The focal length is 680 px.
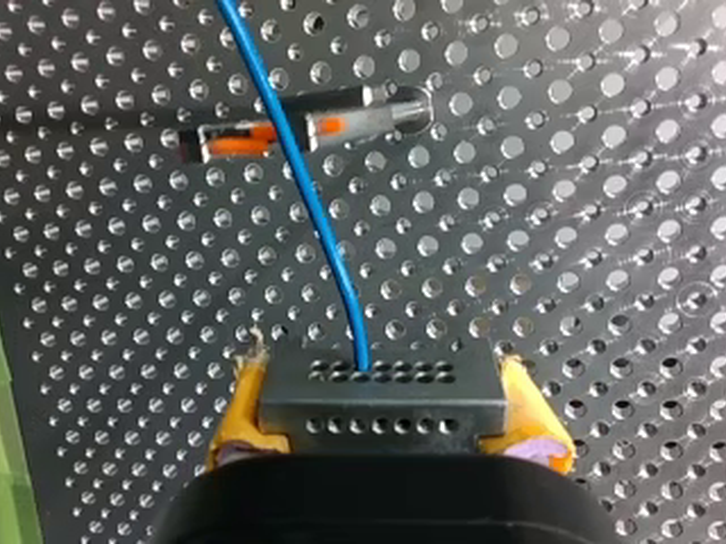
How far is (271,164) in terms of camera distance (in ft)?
1.048

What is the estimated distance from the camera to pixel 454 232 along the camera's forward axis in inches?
11.95

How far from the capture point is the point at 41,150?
352 mm

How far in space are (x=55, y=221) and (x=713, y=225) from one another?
314 millimetres

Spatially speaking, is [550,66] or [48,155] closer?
[550,66]

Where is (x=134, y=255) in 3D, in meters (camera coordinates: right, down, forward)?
(-0.117, -0.009, 0.353)

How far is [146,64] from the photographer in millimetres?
323

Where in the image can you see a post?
(386, 112)

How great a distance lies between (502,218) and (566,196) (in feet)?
0.091

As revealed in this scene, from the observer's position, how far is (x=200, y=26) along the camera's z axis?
31.1cm

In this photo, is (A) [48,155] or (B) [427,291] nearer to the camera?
(B) [427,291]

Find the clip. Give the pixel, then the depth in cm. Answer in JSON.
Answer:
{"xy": [237, 141], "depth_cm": 14.8}

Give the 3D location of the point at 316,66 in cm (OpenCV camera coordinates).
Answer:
(-2.0, -9.0, 30.2)

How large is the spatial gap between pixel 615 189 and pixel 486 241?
5.7 cm

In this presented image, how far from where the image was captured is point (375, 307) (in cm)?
32.7

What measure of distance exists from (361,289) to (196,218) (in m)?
0.090

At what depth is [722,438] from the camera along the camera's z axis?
295 millimetres

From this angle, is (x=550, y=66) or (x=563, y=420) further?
(x=563, y=420)

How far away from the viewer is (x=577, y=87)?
275 mm
